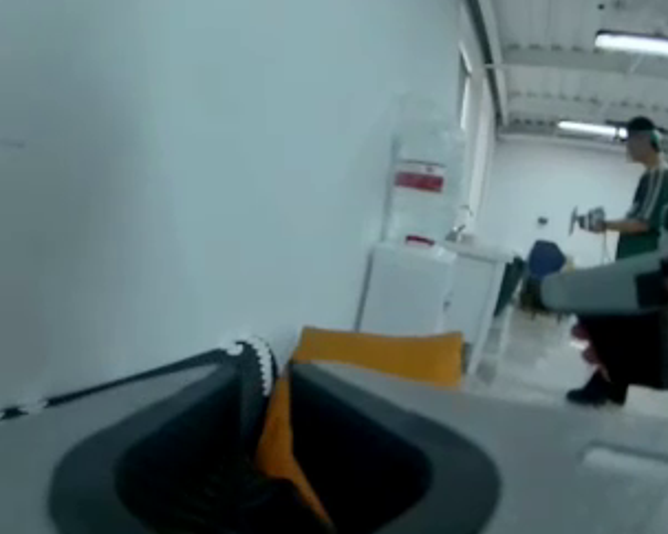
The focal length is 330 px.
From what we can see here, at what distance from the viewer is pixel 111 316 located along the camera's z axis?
47.5cm

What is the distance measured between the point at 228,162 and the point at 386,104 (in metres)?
0.884

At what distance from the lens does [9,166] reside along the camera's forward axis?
0.275m

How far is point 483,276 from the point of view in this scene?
8.615 ft

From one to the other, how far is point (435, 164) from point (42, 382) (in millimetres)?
1457

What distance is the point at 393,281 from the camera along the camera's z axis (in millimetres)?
1473

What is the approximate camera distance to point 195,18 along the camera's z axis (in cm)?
43.7

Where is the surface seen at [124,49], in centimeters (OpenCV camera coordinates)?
(-29.8, -31.7, 35.5)

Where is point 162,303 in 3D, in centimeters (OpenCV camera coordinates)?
(-31.1, 7.7, 56.4)

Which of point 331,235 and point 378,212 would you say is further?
point 378,212

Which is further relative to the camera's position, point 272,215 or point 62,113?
point 272,215

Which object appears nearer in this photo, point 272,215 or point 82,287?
point 82,287

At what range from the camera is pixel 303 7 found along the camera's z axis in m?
0.672

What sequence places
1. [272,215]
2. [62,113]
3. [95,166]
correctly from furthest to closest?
1. [272,215]
2. [95,166]
3. [62,113]

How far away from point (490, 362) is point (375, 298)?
7.141 ft

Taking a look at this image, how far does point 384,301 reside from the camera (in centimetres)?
150.7

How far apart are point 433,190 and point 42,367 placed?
141.9cm

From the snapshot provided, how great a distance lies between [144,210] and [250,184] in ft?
0.856

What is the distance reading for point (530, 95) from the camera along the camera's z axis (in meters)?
4.638

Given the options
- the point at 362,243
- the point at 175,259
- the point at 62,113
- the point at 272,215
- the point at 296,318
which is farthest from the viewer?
the point at 362,243

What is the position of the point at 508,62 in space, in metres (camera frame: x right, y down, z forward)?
(2.296, -2.390, 3.591)

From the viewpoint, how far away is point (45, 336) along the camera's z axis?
0.382 metres

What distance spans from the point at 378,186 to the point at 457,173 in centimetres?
40.1
